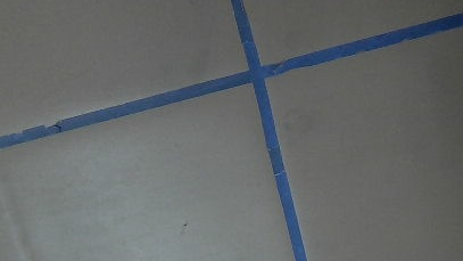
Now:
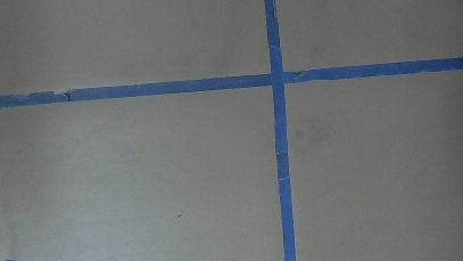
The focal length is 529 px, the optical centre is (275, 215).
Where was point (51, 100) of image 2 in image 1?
[44, 134]
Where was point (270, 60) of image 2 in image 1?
[246, 57]
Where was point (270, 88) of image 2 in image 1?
[250, 85]
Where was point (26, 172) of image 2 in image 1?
[36, 206]
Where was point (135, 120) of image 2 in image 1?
[126, 139]
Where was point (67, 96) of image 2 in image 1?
[58, 127]
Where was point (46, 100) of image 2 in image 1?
[38, 135]
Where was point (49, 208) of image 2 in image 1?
[63, 235]
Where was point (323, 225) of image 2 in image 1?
[326, 212]
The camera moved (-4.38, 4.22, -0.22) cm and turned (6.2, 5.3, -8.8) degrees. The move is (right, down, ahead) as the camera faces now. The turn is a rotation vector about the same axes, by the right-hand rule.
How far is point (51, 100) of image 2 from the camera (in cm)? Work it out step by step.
In image 1: (44, 134)
Lens distortion: small
Corrected for the turn = (44, 134) rotated by (-6.2, -5.3, 8.8) degrees = (-1, 150)
Shift in x = -1 − 51 = -52 px
Pixels from centre = -1 − 275 = -276 px
Depth = (focal length × move right − pixels from centre × move ahead) ÷ shift = (529 × (-4.38) − (-276) × (-0.22)) ÷ (-52) = (-2317.02 − 60.72) ÷ (-52) = -2377.74 ÷ (-52) = 45.7 cm
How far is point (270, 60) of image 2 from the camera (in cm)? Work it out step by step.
In image 1: (246, 57)
Lens distortion: small
Corrected for the turn = (246, 57) rotated by (-6.2, -5.3, 8.8) degrees = (218, 110)
Shift in x = 218 − 270 = -52 px
Pixels from centre = 218 − 275 = -57 px
Depth = (focal length × move right − pixels from centre × move ahead) ÷ shift = (529 × (-4.38) − (-57) × (-0.22)) ÷ (-52) = (-2317.02 − 12.54) ÷ (-52) = -2329.56 ÷ (-52) = 44.8 cm
